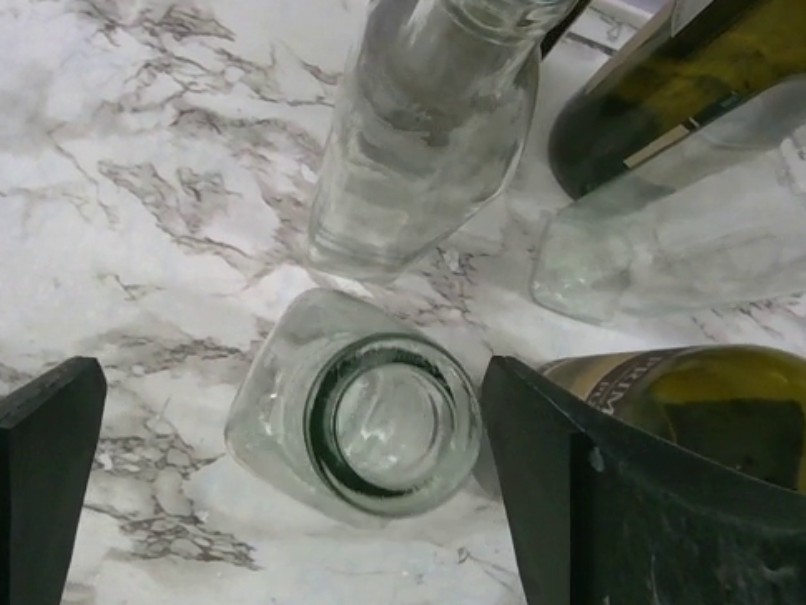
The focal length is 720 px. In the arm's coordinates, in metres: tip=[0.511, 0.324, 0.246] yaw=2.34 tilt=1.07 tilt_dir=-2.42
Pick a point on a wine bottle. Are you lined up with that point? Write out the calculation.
Wine bottle: pixel (745, 404)
Spot straight below the gripper: (281, 402)
Error right in the image ≈ 0.114 m
Error up in the image ≈ -0.007 m
Image right, in the arm's axes = (cos(yaw), sin(yaw)) = (cos(2.34), sin(2.34)) = (-0.696, 0.718)
Image up, in the arm's axes = (-sin(yaw), cos(yaw)) = (-0.718, -0.696)
Move = error right × image right + error up × image up = 0.114 × (-0.696, 0.718) + (-0.007) × (-0.718, -0.696) = (-0.074, 0.087) m
New position = tip + move = (0.511, 0.324) + (-0.074, 0.087) = (0.437, 0.411) m
Distance to move = √((-0.074)² + 0.087²) = 0.114 m
Lined up (within 0.02 m)? 0.114 ≥ 0.02, so no
